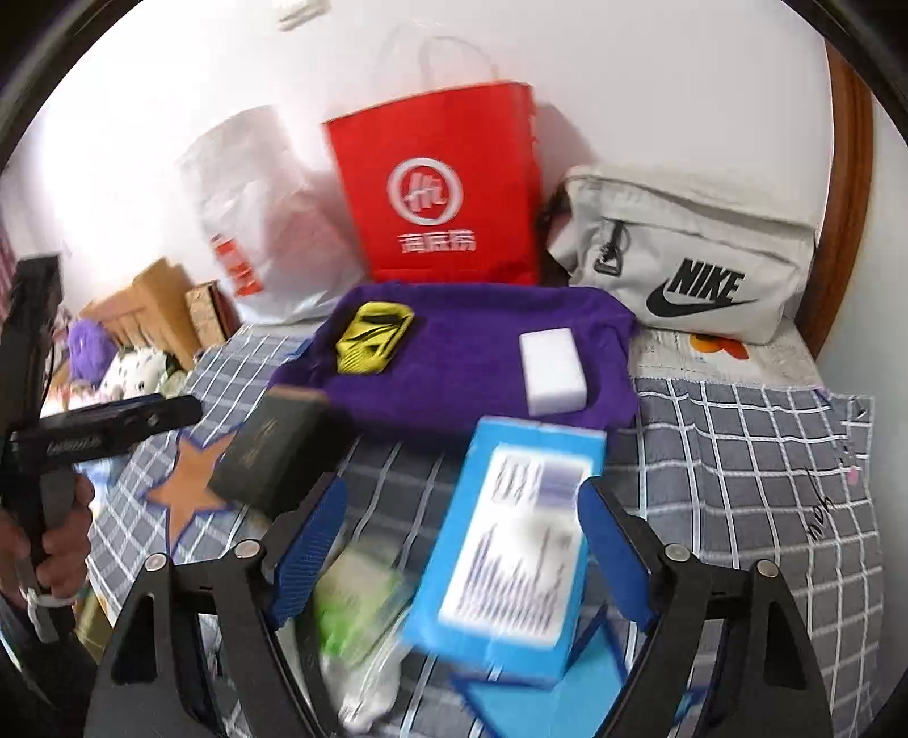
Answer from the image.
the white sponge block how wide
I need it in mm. 52 mm
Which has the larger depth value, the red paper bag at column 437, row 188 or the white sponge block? the red paper bag
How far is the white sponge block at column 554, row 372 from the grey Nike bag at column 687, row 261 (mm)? 197 mm
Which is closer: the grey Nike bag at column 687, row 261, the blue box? the blue box
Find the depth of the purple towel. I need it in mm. 363 mm
